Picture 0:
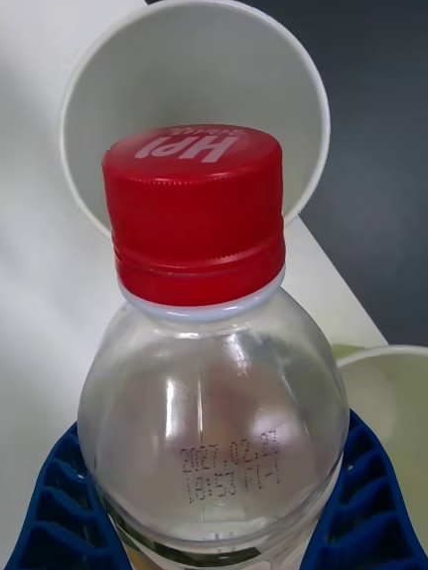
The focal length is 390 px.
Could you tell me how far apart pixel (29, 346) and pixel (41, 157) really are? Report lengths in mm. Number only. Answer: 269
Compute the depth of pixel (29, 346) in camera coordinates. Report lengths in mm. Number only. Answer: 544
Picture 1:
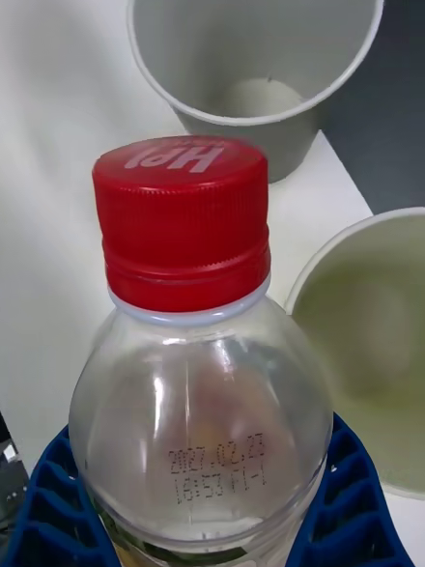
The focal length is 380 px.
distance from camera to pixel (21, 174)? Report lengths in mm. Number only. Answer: 589
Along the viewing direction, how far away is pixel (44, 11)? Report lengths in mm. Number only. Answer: 615
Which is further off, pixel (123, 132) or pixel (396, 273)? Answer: pixel (123, 132)
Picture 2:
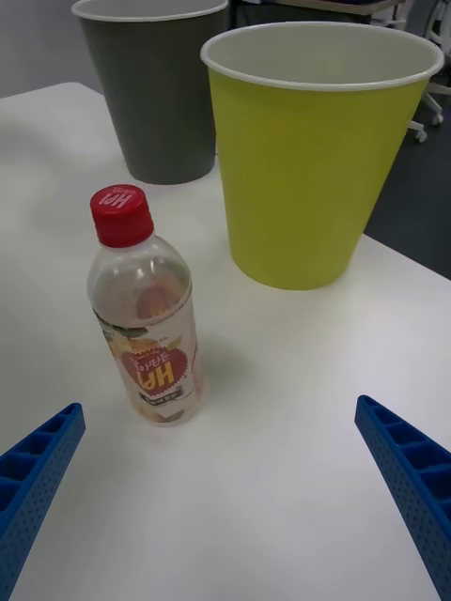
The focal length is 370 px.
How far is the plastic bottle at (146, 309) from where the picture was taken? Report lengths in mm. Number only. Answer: 221
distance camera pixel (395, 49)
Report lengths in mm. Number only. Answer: 353
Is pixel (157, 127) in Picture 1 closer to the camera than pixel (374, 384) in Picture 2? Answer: No.
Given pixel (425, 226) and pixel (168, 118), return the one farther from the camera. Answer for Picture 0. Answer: pixel (425, 226)
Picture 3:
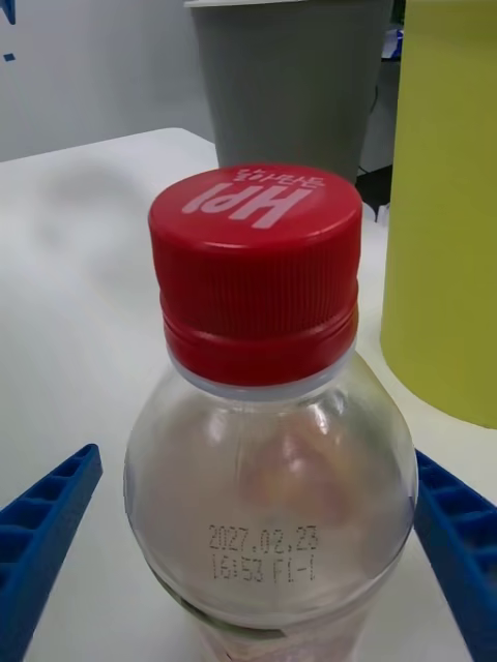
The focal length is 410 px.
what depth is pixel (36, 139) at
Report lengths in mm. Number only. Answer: 1643
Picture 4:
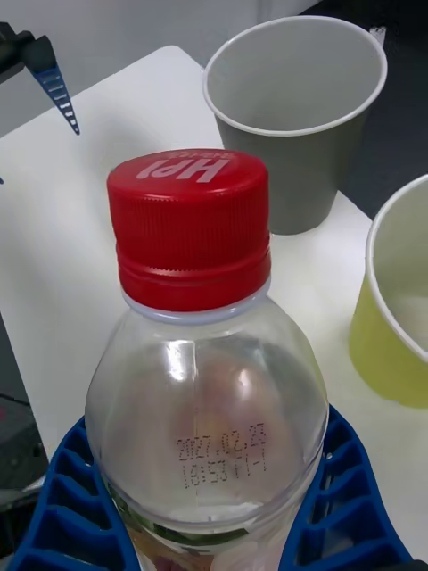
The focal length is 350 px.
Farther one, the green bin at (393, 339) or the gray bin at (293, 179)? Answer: gray bin
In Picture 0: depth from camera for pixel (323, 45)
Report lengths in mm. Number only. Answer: 654
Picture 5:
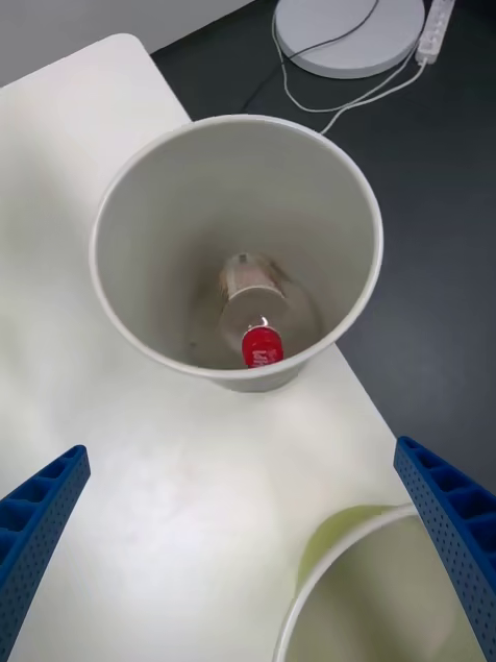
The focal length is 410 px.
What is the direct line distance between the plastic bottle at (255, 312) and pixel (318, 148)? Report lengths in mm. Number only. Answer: 143
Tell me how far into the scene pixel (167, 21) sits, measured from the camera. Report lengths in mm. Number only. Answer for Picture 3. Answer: 1662
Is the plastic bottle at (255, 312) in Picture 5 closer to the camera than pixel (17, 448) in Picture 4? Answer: Yes.
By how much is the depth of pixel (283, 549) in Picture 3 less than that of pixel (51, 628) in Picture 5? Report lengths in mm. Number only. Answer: 327
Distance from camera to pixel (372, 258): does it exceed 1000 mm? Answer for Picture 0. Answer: No.
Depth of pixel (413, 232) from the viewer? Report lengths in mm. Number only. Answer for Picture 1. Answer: 305
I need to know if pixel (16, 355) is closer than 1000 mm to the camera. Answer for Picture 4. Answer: Yes.
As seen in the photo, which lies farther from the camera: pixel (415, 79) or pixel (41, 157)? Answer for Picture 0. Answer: pixel (415, 79)
